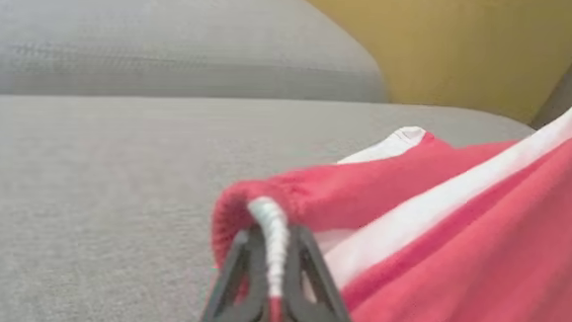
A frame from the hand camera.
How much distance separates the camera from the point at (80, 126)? 0.286m.
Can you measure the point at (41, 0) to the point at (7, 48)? 0.076m.
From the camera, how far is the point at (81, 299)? 0.178m.
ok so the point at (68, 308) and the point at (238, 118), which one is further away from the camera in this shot The point at (238, 118).
